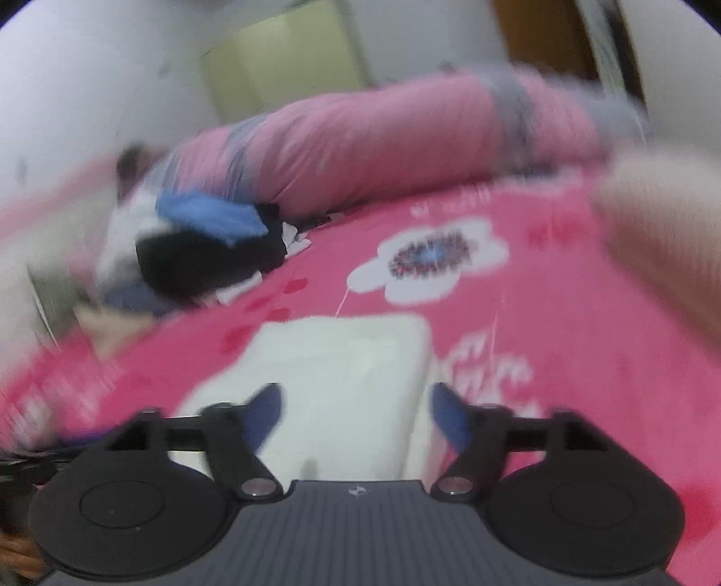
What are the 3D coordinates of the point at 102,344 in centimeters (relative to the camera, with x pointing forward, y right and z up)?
(58.3, -56.0, -7.9)

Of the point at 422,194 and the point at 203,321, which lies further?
the point at 422,194

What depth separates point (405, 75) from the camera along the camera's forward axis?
6.226 ft

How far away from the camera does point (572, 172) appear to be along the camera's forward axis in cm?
61.5

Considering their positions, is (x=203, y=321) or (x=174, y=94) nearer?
(x=203, y=321)

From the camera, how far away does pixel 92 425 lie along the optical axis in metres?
0.356

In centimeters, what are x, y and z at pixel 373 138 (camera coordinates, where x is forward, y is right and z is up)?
(61.6, 3.2, 34.4)

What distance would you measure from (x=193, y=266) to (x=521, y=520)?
0.689 m

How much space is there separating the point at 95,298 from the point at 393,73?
7.325ft

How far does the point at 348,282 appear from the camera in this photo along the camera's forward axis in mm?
493

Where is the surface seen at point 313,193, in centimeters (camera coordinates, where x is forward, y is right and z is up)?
(71.9, -9.7, 25.9)

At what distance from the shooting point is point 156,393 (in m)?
0.388

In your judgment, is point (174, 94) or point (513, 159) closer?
point (513, 159)

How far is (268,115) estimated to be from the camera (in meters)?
0.691

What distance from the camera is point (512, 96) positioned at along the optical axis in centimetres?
58.5

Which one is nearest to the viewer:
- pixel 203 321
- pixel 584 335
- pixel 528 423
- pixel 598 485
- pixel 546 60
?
pixel 598 485

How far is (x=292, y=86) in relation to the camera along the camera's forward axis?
177.1cm

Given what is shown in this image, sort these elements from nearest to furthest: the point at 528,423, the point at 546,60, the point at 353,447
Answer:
the point at 528,423
the point at 353,447
the point at 546,60

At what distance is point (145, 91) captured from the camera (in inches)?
52.63

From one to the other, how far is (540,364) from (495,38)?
2415mm

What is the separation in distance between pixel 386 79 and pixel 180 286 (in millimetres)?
2116

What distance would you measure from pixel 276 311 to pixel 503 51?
2.334 metres

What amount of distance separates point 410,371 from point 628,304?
0.807 feet
